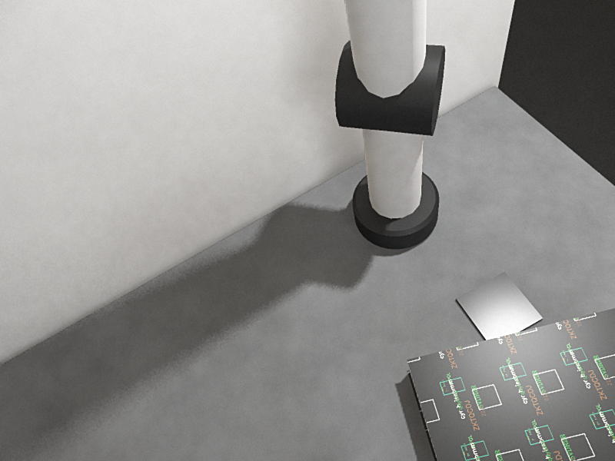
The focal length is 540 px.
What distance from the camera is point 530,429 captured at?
16.76 inches

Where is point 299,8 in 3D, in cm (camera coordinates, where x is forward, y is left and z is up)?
(43.9, 0.7, 18.2)

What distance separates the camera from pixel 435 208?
21.41 inches

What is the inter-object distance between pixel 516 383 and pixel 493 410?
3.1 centimetres

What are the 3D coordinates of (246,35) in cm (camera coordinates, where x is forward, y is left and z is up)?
(43.2, 4.9, 15.7)

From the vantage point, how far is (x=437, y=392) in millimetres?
451

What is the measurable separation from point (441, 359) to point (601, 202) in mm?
252

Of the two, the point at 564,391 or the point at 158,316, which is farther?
the point at 158,316

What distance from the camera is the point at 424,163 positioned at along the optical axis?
2.020 feet

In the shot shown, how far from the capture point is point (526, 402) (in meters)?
0.436

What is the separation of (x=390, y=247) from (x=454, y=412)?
0.589 ft

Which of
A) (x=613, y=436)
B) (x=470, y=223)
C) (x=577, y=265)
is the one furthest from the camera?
(x=470, y=223)

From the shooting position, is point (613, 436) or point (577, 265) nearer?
point (613, 436)

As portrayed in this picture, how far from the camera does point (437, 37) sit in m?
0.550

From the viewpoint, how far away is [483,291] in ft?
1.711

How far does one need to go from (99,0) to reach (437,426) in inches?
15.97

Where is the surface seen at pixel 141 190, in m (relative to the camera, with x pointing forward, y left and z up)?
(0.497, 0.154, 0.037)

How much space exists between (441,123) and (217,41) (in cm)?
31.9

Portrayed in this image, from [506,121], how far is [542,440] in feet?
1.187

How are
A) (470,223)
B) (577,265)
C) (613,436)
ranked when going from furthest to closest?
(470,223)
(577,265)
(613,436)

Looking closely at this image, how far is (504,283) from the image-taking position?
0.522m

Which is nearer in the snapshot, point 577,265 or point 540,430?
point 540,430

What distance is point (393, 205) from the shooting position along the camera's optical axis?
52.4 cm
